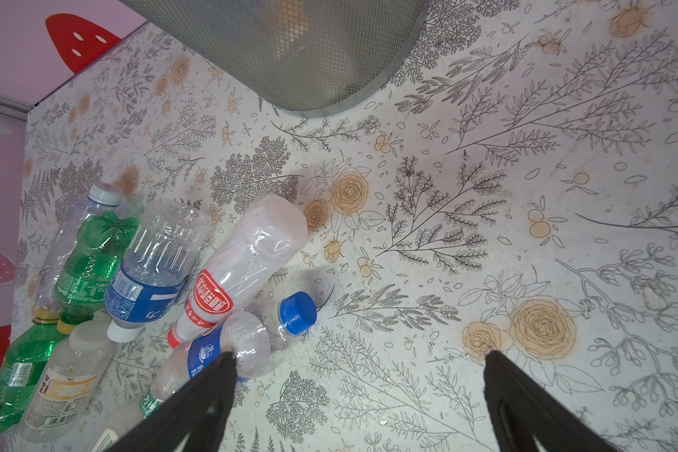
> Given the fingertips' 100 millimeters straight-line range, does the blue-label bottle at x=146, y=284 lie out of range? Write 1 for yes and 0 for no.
1
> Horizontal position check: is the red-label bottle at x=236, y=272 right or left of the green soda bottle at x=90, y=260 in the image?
right
